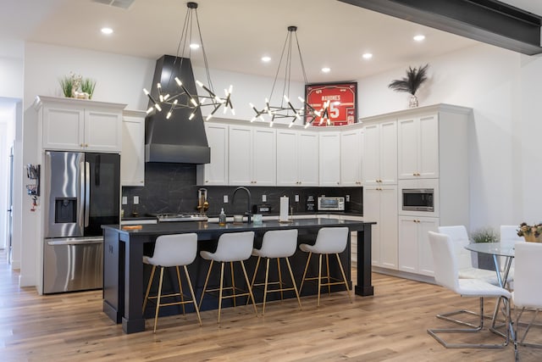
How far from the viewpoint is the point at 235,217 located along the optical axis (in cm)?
544

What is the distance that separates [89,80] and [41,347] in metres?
4.02

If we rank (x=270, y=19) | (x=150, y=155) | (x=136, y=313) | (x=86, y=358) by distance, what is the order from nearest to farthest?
(x=86, y=358) < (x=136, y=313) < (x=270, y=19) < (x=150, y=155)

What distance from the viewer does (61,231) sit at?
5883 mm

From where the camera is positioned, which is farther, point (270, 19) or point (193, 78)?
point (193, 78)

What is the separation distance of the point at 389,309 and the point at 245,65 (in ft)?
14.5

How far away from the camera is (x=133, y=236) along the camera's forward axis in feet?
13.9

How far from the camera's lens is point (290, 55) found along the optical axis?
22.7ft

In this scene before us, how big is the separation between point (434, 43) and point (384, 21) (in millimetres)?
1216

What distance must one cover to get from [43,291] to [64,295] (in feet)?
0.85

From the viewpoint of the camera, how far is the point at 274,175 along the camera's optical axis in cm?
796

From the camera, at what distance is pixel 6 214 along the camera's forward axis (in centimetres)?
992

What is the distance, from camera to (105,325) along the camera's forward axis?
4441 millimetres

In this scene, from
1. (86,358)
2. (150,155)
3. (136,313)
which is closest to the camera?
(86,358)

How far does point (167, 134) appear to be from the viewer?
22.0 feet

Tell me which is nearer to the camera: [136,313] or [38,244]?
[136,313]

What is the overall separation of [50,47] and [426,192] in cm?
559

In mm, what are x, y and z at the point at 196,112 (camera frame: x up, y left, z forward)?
(1043, 1126, 7066)

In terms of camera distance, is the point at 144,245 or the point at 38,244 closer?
the point at 144,245

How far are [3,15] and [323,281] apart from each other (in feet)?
16.2

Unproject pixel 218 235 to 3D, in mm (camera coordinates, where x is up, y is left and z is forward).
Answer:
(-551, 529, 4723)

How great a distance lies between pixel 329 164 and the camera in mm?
8297

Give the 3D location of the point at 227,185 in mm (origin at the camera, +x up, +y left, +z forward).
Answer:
(-69, 707, 7539)
